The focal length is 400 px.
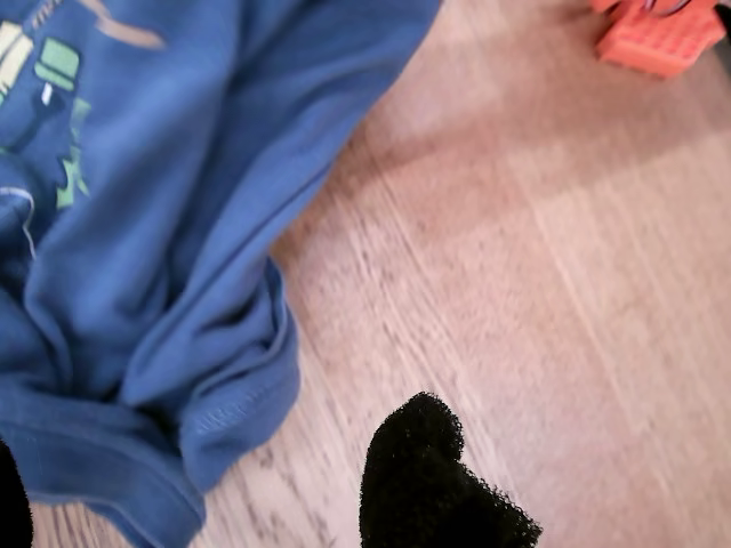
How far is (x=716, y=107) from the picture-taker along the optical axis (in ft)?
0.878

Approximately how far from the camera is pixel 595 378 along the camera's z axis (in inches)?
8.60

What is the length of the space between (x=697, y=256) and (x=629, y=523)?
0.528ft

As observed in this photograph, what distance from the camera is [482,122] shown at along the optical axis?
235 millimetres

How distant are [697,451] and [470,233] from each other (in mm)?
178

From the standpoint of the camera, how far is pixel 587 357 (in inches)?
8.66

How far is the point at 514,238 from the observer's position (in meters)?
0.225

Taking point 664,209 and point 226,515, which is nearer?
point 226,515

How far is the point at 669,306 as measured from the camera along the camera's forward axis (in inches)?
9.24

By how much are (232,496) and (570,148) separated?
263 mm

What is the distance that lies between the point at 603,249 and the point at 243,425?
0.715 feet

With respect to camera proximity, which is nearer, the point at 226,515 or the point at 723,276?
the point at 226,515

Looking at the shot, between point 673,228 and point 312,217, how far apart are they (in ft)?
0.726

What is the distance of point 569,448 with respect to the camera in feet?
0.685

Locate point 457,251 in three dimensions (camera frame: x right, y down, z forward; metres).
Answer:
(0.053, -0.009, 0.219)

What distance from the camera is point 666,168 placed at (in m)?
0.252

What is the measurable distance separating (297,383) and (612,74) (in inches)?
10.63

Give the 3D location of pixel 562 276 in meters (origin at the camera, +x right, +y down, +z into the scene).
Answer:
(0.114, 0.005, 0.226)

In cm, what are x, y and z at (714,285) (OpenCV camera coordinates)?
(21.7, 1.1, 24.3)

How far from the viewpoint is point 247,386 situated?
173mm
